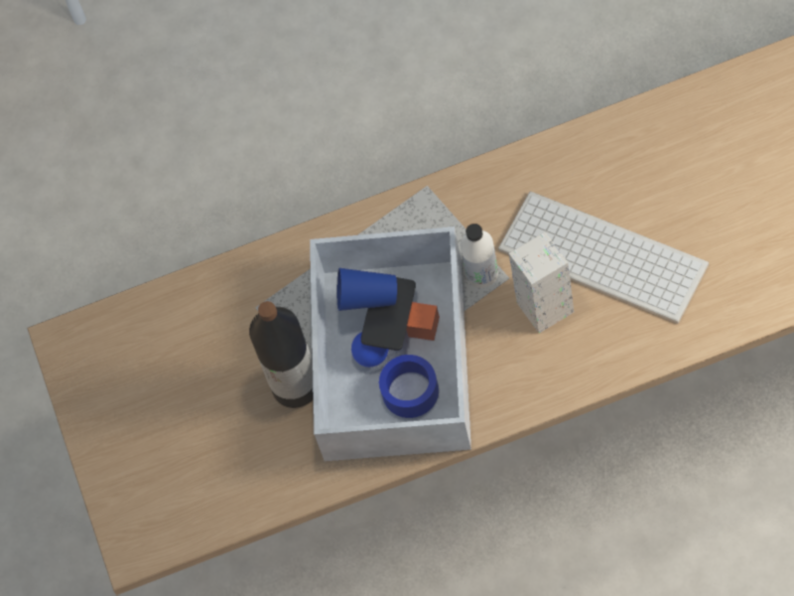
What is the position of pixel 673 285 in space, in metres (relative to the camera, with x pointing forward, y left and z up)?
(4.320, -0.494, 0.022)

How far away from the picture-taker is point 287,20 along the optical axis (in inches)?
213.88

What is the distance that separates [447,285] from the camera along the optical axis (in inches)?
172.75

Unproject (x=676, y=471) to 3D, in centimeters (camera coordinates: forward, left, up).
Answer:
(483.9, -55.9, -34.6)

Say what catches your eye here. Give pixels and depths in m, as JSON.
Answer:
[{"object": "ball", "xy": [367, 353], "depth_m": 4.281}, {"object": "bottle", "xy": [478, 256], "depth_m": 4.276}]

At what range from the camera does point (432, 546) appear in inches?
190.12

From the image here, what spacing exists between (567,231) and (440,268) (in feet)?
0.788

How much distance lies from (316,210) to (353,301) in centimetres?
97.0

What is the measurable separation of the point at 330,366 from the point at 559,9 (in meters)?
1.356

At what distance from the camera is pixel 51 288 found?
5.197 meters

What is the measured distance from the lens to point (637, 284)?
4.329m

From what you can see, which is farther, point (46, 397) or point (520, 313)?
point (46, 397)

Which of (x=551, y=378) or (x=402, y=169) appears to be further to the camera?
(x=402, y=169)

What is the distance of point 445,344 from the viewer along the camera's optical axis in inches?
170.70

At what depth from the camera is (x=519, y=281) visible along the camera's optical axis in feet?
13.889

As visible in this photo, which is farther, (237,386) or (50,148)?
(50,148)

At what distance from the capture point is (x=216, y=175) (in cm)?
527.4

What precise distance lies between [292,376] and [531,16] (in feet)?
4.802
